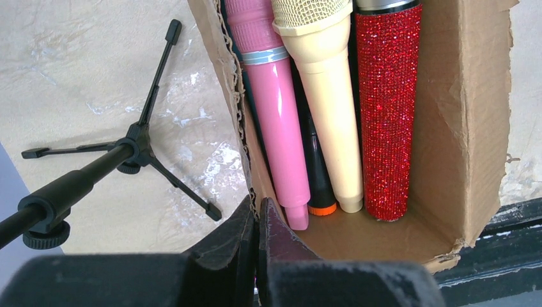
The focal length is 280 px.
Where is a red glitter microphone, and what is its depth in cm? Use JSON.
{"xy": [388, 18], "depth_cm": 16.4}
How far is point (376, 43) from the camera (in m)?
0.175
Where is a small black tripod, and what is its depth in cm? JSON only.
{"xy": [36, 222], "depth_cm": 14.8}
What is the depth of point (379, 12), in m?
0.165
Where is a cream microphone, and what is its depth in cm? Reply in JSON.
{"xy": [311, 23], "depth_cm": 15.6}
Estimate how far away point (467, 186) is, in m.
0.191
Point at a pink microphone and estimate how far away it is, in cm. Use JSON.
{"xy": [266, 57], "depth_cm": 18.4}
